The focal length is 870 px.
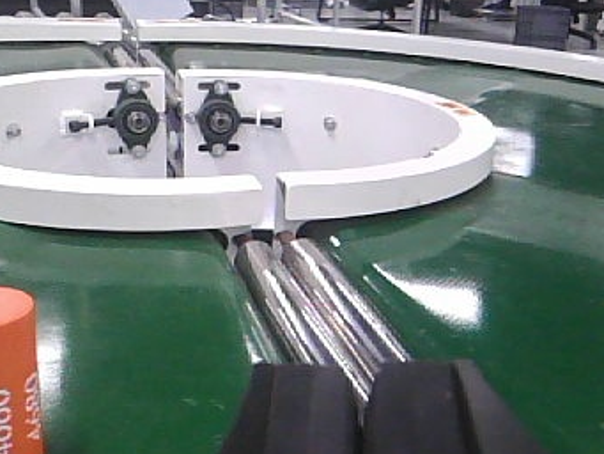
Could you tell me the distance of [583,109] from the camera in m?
1.241

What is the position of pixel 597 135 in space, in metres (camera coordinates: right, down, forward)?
(0.375, -0.115, 1.080)

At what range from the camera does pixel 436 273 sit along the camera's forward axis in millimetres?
645

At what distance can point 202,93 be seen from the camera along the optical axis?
3.847 feet

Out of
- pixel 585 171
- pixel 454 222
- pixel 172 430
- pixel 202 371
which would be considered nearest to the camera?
pixel 172 430

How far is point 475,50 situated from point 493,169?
71.3 cm

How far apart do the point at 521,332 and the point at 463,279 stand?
85 mm

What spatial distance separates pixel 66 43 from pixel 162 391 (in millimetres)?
1229

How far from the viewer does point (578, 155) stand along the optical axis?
992 millimetres

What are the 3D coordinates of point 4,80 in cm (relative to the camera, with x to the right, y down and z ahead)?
(-35.0, -17.4, 106.2)

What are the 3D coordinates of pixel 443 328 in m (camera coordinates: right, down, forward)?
(0.092, 0.066, 0.562)

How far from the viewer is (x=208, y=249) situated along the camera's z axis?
26.74 inches

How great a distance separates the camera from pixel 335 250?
68.5 centimetres

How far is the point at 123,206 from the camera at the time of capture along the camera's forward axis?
0.687 metres

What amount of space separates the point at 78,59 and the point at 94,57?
0.105ft

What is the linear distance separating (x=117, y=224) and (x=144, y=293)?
4.31 inches

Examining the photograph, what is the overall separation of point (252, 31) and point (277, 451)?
5.392 ft

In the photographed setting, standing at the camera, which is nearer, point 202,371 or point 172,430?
point 172,430

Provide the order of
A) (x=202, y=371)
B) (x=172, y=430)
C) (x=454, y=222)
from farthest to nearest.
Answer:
(x=454, y=222)
(x=202, y=371)
(x=172, y=430)

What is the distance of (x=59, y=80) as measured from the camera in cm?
110.4

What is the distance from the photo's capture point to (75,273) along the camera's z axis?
62.5cm

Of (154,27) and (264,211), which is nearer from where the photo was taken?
(264,211)

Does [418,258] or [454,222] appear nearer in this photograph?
[418,258]
